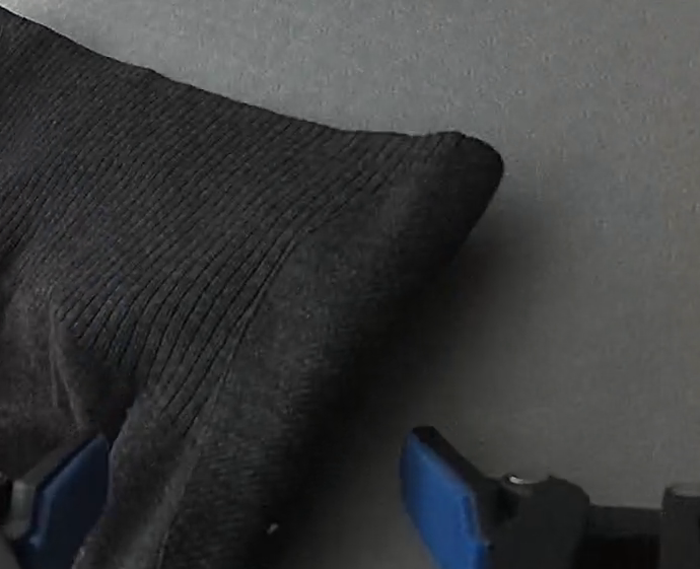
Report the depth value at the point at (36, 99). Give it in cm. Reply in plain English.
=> Along the camera's viewing axis, the point at (36, 99) is 27.7 cm out.
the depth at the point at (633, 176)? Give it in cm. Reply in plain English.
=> Along the camera's viewing axis, the point at (633, 176) is 17.7 cm out.
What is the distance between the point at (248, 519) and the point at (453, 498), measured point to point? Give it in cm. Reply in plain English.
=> As the crow flies, the point at (248, 519) to the point at (453, 498) is 5.7 cm.
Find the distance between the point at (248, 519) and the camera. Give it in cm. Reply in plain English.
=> From the viewpoint of this photo, the point at (248, 519) is 14.5 cm away.
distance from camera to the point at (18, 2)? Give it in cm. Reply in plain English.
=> Relative to the camera, the point at (18, 2) sits at a depth of 35.2 cm.
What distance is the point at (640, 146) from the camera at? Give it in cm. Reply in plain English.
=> The z-distance from the camera to the point at (640, 146) is 17.9 cm.
